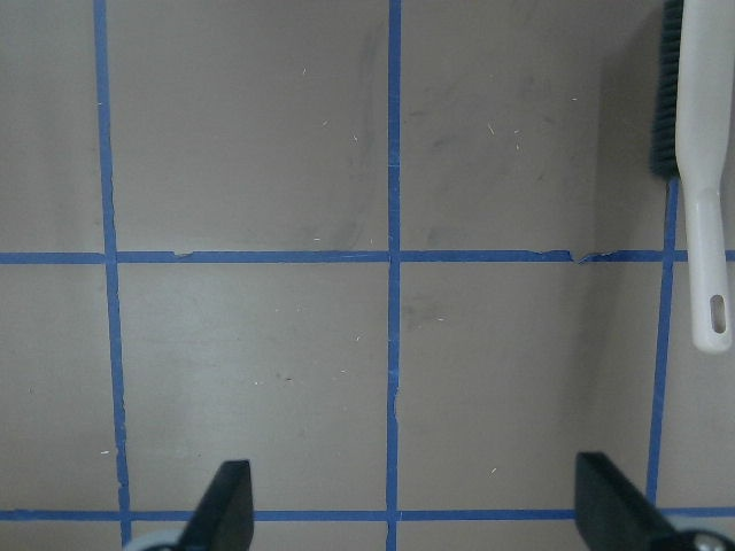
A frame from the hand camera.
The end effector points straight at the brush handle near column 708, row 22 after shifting 23 cm right and 22 cm up.
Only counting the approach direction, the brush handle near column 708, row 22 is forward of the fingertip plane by 25 cm.
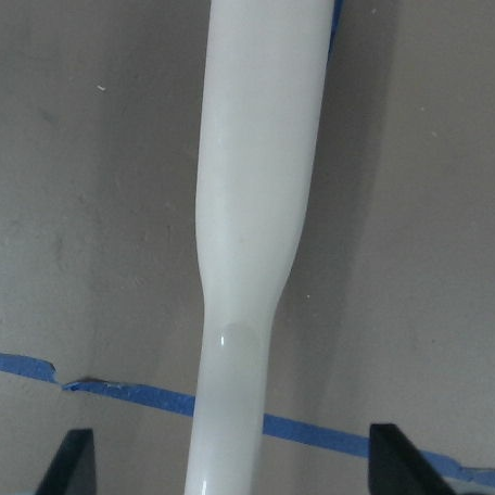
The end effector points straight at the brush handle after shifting 1 cm right and 13 cm up.
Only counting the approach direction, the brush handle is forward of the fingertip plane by 1 cm.
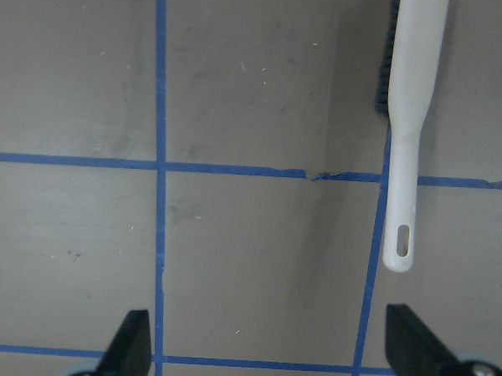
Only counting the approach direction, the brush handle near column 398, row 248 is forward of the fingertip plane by 18 cm.
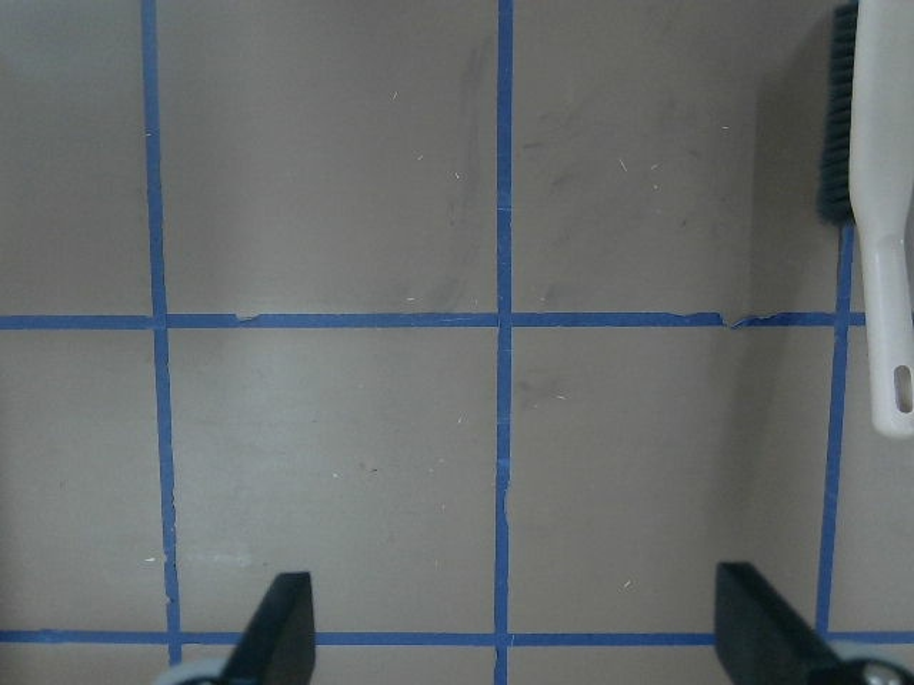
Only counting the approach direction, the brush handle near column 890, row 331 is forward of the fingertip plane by 24 cm.
